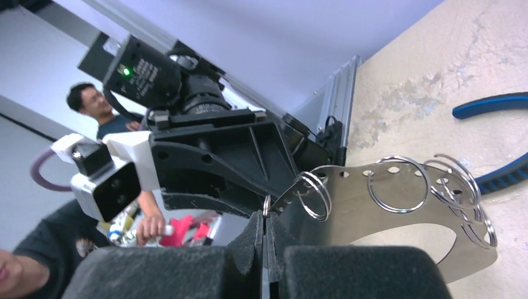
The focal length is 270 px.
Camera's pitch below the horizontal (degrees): 18
